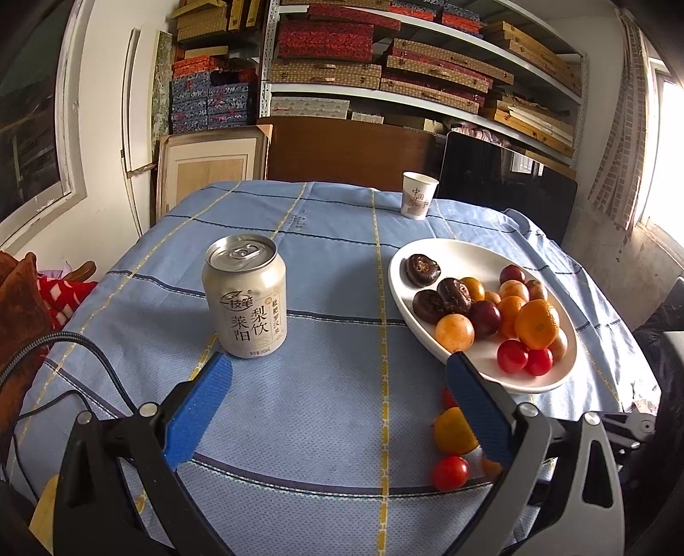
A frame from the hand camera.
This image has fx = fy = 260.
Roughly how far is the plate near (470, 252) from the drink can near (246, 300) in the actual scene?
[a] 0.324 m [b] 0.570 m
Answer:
a
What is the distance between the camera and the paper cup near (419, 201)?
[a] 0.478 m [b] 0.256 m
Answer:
a
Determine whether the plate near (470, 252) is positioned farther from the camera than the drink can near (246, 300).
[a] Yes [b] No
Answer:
a
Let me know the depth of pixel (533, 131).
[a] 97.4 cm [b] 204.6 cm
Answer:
a
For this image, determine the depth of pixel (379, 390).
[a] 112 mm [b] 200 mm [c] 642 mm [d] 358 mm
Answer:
b
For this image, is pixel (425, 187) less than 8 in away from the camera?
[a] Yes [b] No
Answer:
b
